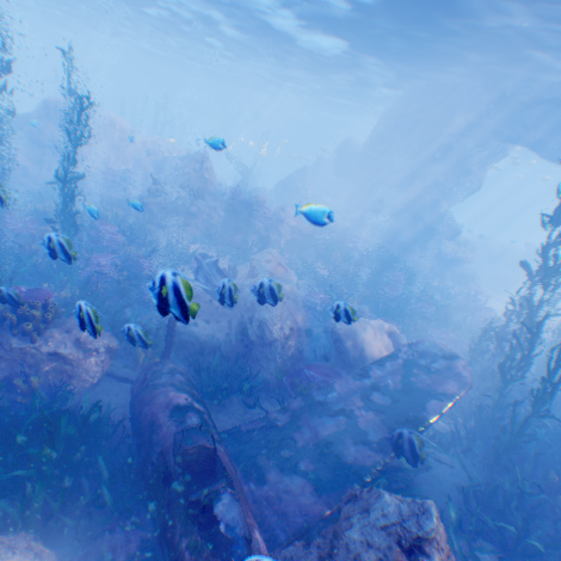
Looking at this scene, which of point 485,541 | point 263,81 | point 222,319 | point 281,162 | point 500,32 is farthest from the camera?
point 281,162

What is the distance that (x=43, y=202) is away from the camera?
745 inches

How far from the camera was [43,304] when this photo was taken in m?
7.86

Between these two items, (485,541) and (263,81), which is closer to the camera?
(485,541)

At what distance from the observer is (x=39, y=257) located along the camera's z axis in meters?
13.6

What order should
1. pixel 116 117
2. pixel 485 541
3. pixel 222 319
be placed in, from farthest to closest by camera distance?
pixel 116 117 → pixel 222 319 → pixel 485 541

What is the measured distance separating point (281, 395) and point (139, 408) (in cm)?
376

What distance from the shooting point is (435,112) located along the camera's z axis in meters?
27.3

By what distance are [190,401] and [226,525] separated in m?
2.90

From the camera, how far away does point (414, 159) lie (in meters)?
29.3

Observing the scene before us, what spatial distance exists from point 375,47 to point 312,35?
391cm

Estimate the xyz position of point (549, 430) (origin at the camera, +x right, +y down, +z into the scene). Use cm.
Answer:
(713, 401, 1080)

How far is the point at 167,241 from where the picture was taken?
17.7 m

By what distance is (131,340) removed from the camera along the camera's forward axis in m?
6.41

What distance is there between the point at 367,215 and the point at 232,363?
2216 cm

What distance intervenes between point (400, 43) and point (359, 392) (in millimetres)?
20155

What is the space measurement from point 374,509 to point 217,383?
5715 millimetres

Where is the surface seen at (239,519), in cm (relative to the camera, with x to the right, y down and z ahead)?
(-49, 276, 437)

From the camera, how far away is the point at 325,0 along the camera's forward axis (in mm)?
17911

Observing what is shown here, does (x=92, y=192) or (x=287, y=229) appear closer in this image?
(x=287, y=229)

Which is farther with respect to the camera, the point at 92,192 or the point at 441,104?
the point at 441,104

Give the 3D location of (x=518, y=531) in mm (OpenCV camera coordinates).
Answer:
(4449, 4745, 7573)

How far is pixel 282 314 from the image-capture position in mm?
11261
